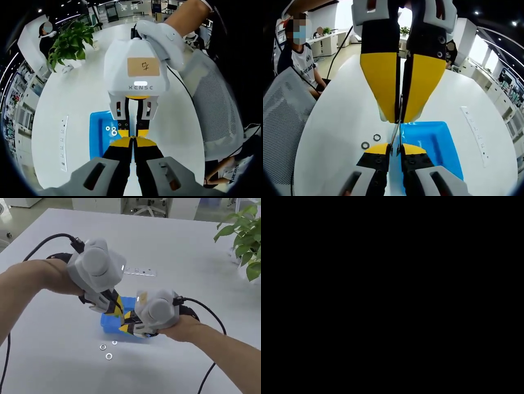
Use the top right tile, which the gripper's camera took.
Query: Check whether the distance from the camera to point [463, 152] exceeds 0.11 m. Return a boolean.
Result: true
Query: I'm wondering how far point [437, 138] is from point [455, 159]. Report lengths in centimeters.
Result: 8.4 cm
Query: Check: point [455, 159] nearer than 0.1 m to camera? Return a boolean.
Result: false
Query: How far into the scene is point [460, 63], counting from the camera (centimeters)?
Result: 169.8 cm
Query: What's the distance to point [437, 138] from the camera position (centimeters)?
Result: 21.9 cm
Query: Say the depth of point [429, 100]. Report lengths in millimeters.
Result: 344 mm
